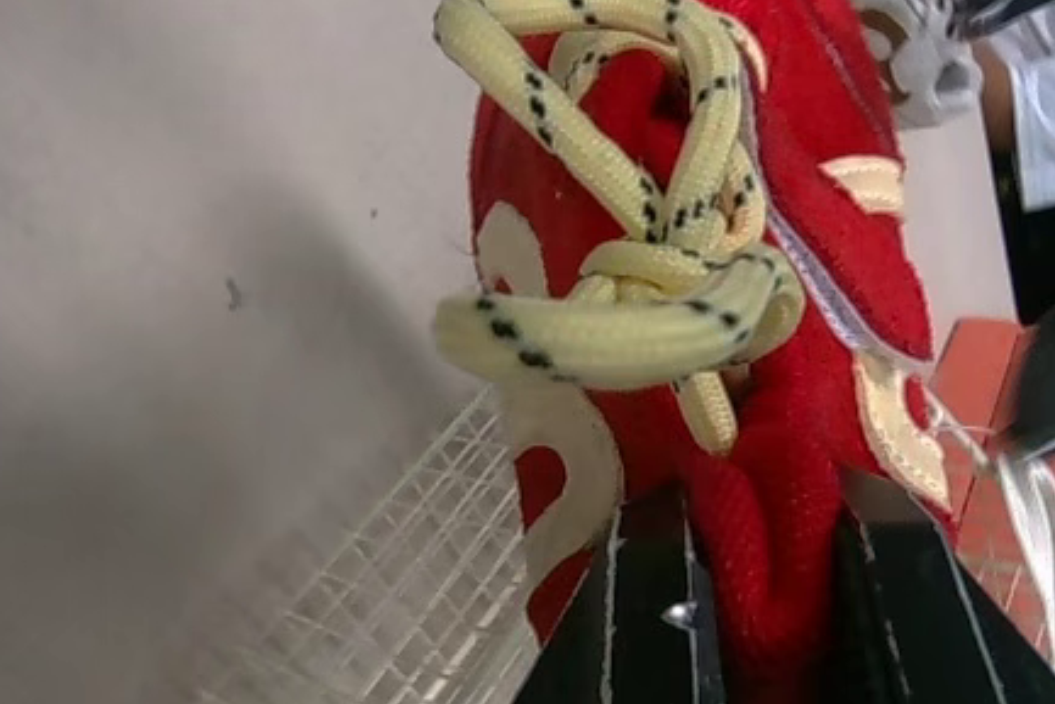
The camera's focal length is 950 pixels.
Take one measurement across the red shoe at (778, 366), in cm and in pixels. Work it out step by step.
Actual span ≈ 4.9 cm
Opposite edges: (509, 413), (929, 340)
Apparent span = √((929 - 509)² + (413 - 340)²) = 426 px
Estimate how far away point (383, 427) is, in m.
0.28
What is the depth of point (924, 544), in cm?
7.3
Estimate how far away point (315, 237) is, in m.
0.26
